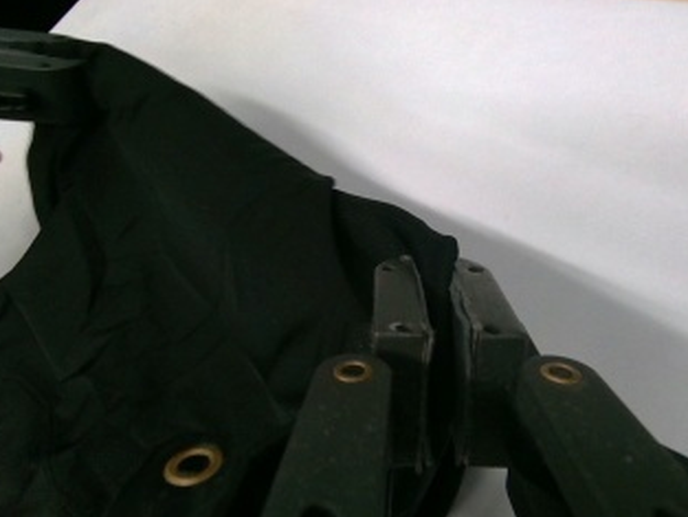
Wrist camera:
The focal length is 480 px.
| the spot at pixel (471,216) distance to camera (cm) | 15.7 |
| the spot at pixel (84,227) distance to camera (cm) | 21.2 |
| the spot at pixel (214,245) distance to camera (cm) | 17.5 |
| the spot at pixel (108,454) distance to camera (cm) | 17.2 |
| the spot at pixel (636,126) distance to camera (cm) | 14.4 |
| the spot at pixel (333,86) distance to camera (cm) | 22.5 |
